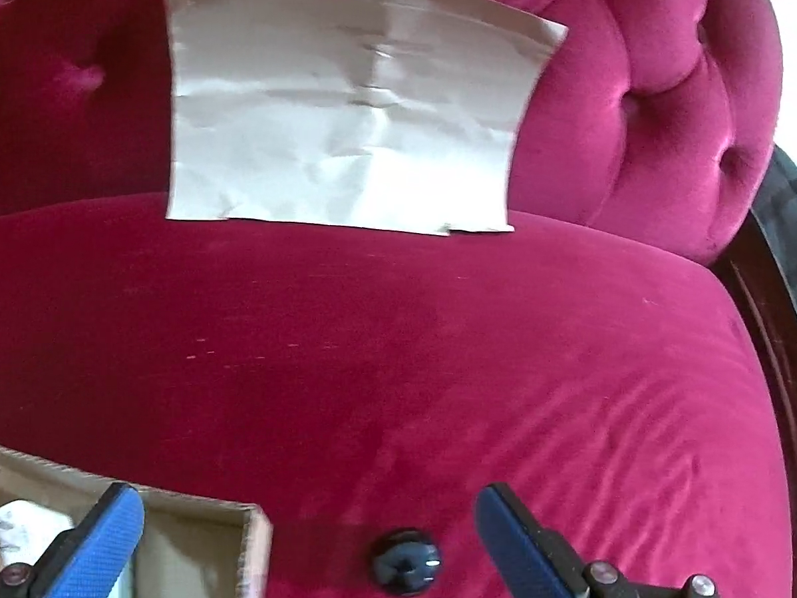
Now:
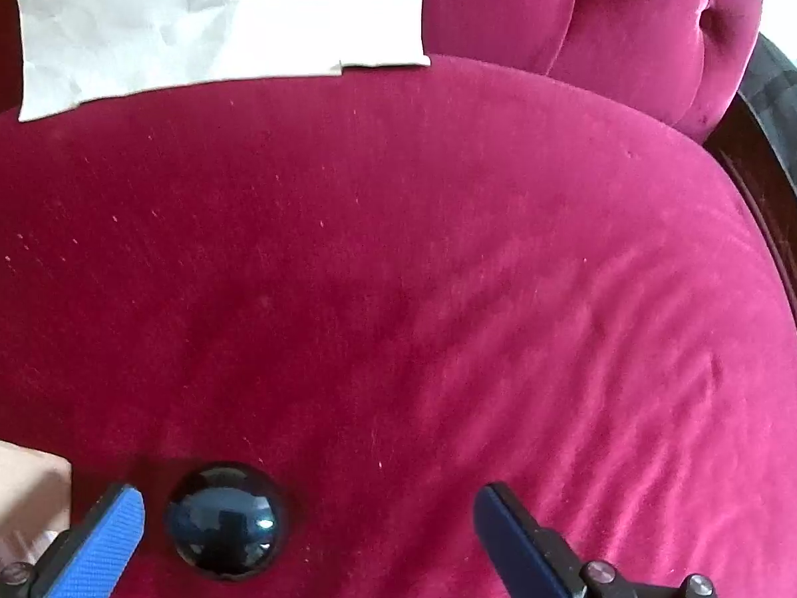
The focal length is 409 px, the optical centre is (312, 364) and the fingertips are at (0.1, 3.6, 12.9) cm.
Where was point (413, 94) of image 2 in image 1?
[499, 258]
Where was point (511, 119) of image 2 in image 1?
[567, 279]
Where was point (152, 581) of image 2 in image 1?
out of view
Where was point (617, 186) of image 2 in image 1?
[636, 334]
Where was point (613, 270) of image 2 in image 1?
[624, 403]
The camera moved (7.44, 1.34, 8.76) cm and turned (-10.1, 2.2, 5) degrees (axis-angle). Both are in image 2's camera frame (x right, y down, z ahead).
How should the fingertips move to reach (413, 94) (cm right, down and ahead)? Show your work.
Same point in image 1: (499, 258)
Lens distortion: too large to triangulate
Estimated depth: about 20.4 cm
Right of the camera: about 6.1 cm
Down from the camera: about -16.4 cm
Offset = (right, down, depth) - fingertips = (6.1, -16.4, 20.4) - (0.1, 3.6, 12.9) = (6.0, -20.0, 7.5) cm
Is that point where the fingertips would close? no
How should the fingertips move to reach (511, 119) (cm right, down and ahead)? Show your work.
Same point in image 1: (567, 279)
Lens distortion: too large to triangulate
Estimated depth: about 20.4 cm
Right of the camera: about 12.7 cm
Down from the camera: about -15.6 cm
Offset = (right, down, depth) - fingertips = (12.7, -15.6, 20.4) - (0.1, 3.6, 12.9) = (12.6, -19.2, 7.5) cm
Is that point where the fingertips would close? no
